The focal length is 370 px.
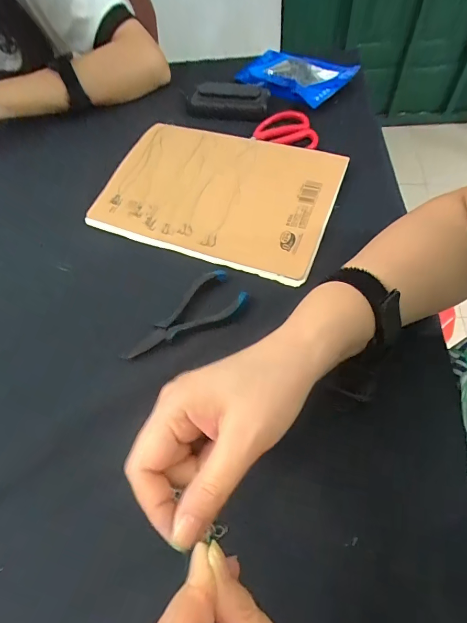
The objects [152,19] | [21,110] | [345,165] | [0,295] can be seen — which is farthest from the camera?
[152,19]

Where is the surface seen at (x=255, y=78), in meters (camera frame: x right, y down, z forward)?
(0.032, -0.340, 0.542)

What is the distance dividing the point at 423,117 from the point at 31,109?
1663 mm

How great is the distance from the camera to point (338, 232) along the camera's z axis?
0.401m

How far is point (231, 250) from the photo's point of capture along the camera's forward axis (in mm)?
391

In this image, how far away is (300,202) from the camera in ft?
1.354

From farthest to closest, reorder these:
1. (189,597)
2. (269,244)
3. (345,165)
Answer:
(345,165)
(269,244)
(189,597)

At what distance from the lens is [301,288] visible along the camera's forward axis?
1.200 feet

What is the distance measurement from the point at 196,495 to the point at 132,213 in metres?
0.333

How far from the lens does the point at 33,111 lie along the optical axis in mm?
515

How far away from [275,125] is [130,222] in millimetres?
232

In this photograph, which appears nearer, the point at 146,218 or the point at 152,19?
the point at 146,218

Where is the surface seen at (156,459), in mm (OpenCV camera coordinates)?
(-40, 78, 196)

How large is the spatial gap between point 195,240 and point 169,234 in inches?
1.26

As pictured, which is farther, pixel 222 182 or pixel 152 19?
pixel 152 19

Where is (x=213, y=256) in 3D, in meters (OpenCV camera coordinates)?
(-0.021, -0.058, 0.393)

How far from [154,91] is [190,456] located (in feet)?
1.865

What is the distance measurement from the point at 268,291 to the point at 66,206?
1.747 feet

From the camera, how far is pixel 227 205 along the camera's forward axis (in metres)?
0.414

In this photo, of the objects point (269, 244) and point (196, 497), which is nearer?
point (196, 497)

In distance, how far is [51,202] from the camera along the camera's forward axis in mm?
707

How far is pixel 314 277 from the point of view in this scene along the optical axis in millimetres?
371

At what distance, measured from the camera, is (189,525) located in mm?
185
